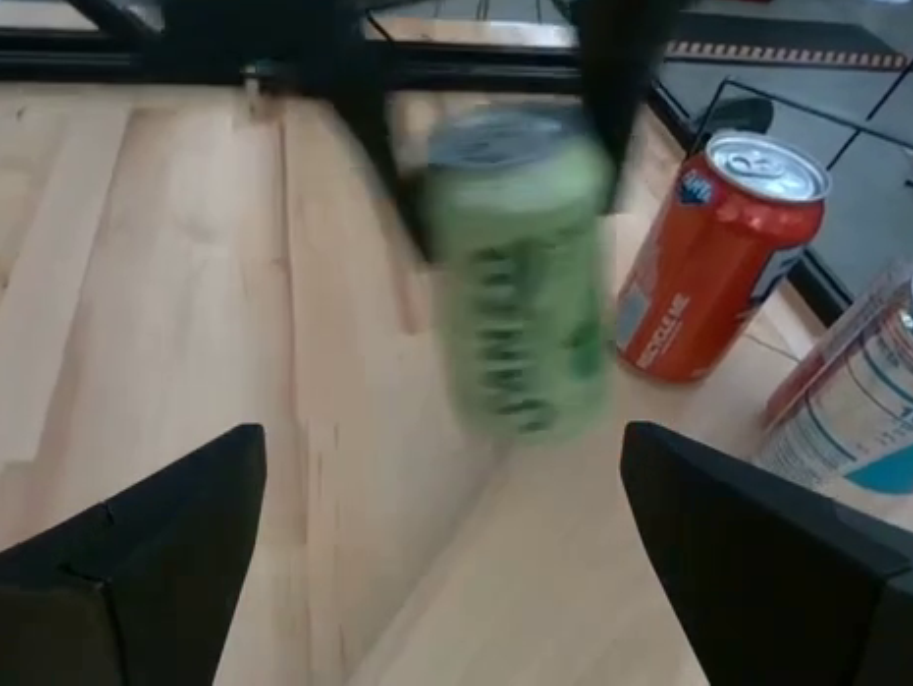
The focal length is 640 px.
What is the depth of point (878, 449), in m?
0.23
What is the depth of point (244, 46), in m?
0.17
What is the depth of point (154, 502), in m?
0.07
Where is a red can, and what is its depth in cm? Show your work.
Pixel: (711, 254)
Edge pixels: (660, 381), (776, 142)
Apparent size = sqrt((776 - 660)^2 + (381 - 142)^2) = 266 px
Physical size ≈ 12.9 cm
Distance from the camera = focal length * physical size / apparent size = 640 * 12.9 / 266 = 31.0 cm
